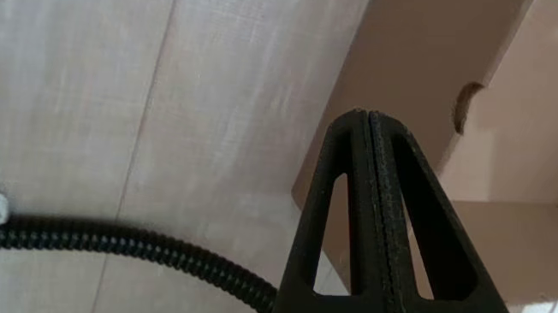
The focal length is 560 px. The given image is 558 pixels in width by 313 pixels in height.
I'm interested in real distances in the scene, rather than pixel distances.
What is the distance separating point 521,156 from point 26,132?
40.9 cm

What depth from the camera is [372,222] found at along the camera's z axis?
9.1cm

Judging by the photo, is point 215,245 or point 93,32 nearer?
point 93,32

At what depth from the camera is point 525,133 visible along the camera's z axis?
0.487m

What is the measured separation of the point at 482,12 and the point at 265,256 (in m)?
0.282

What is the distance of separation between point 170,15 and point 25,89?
92 millimetres

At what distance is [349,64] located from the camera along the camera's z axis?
37.9 cm

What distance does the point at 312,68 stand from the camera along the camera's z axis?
37.9cm

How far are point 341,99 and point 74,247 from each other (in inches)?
8.07

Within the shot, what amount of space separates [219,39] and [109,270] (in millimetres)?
202

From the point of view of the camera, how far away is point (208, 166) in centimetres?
40.1

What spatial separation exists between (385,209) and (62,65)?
10.92 inches

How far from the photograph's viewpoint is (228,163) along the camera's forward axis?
0.405 m

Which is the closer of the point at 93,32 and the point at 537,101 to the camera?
the point at 93,32

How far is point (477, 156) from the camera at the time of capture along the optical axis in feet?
1.570

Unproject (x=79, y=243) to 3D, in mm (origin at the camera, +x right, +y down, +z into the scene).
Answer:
(-132, 57, 377)

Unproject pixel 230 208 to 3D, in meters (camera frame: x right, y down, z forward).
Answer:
(-0.037, 0.040, 0.431)

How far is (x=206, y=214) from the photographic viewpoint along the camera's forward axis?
1.404 feet

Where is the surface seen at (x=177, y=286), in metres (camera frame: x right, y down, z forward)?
(-0.084, 0.107, 0.465)

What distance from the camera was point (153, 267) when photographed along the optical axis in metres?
0.443
